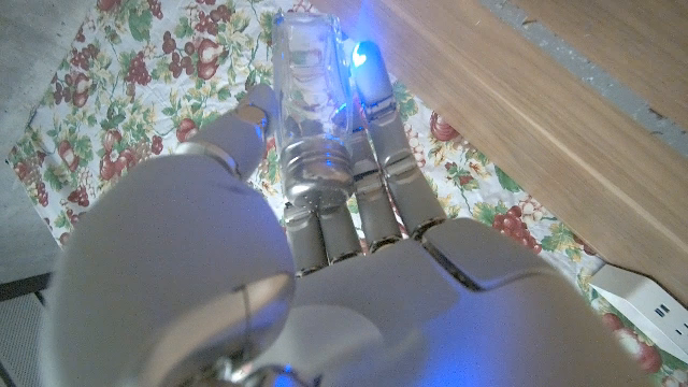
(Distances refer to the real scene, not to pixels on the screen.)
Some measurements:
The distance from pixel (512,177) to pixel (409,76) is 25.1 cm.
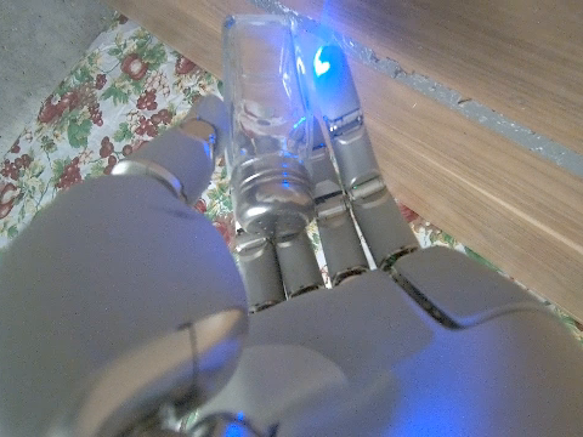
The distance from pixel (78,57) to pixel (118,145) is 34.7 cm.
